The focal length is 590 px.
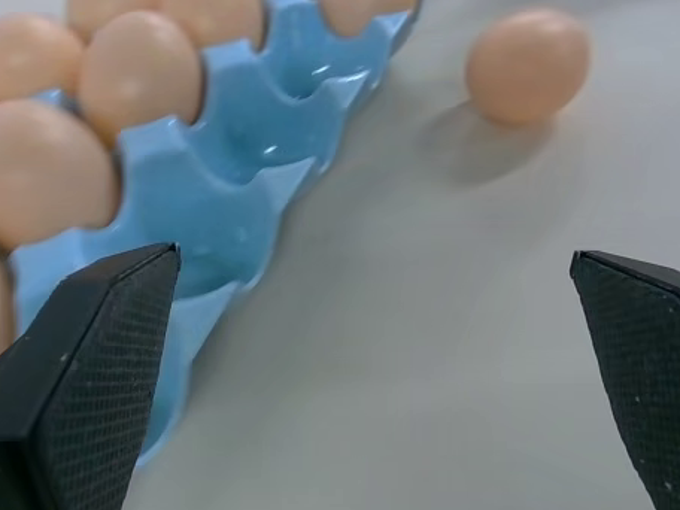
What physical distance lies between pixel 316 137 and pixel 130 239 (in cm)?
7.3

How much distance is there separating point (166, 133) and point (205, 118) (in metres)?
0.021

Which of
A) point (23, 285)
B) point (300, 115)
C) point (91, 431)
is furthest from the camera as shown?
point (300, 115)

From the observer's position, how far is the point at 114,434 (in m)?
0.073

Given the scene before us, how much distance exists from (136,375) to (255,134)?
13.4cm

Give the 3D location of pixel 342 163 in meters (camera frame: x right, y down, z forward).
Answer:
(0.001, -0.034, 0.217)

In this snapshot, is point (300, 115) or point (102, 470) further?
point (300, 115)

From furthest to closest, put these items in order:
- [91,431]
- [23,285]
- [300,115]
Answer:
[300,115]
[23,285]
[91,431]

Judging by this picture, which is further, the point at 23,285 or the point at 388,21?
the point at 388,21

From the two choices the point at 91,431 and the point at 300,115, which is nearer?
the point at 91,431

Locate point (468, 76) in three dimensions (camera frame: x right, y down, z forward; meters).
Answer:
(0.045, -0.062, 0.202)

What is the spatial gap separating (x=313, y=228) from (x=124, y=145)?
0.066 meters

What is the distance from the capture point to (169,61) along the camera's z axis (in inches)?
7.13

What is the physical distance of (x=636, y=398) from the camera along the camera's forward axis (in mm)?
84

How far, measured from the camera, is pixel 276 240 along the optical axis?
0.199 metres

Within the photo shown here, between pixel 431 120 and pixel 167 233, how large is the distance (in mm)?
111

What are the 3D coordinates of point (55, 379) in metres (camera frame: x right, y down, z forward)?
(-0.029, 0.013, 0.061)

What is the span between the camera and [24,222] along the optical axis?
15.5 centimetres

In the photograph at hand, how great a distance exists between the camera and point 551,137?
210mm

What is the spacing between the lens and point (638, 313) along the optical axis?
83 mm

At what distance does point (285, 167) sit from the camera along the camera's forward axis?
170 mm

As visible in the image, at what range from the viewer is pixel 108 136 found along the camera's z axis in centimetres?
17.6

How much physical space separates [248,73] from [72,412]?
0.501 feet
